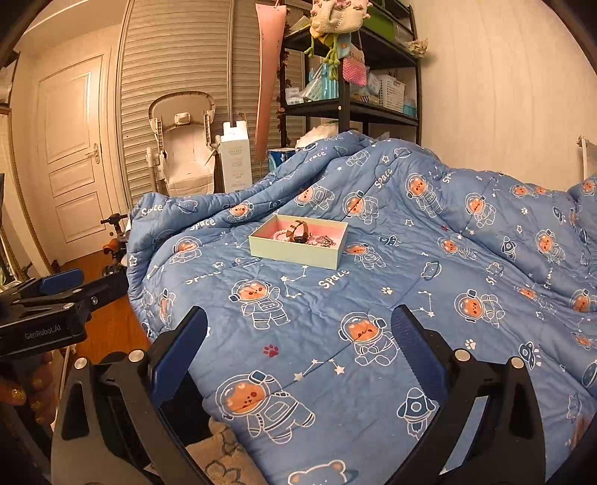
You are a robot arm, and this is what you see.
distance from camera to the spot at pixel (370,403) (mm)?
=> around 204mm
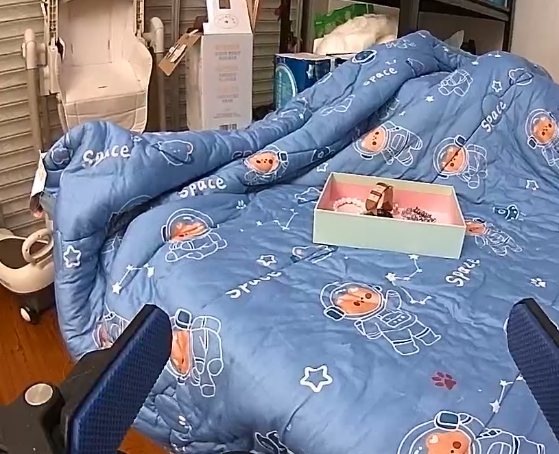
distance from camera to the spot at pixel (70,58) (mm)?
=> around 1315mm
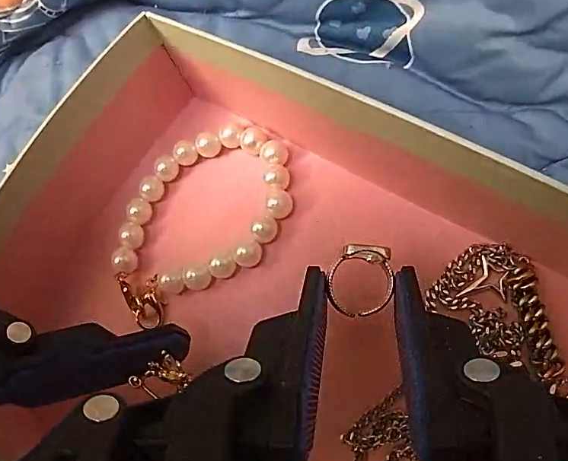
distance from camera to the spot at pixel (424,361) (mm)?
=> around 85mm
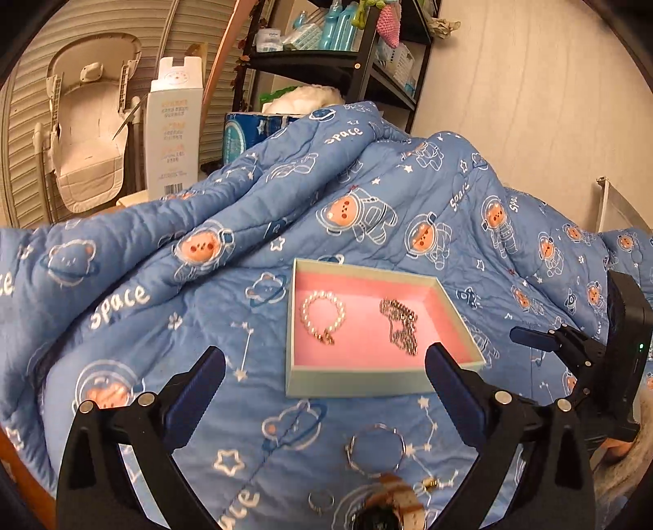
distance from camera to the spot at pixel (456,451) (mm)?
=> around 170mm
